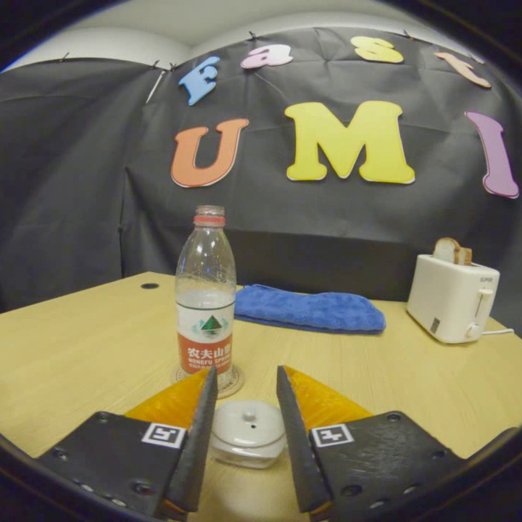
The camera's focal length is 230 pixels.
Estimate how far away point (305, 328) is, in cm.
42.6
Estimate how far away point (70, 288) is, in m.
0.709
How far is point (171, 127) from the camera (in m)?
0.806
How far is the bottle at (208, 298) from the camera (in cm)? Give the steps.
Real size ~ 5.6 cm
Edges: (175, 298), (234, 298)
Size in pixels = 234 - 175 = 59 px
Distance from the camera = focal length * real size / size in pixels = 230 * 5.6 / 59 = 21.8 cm
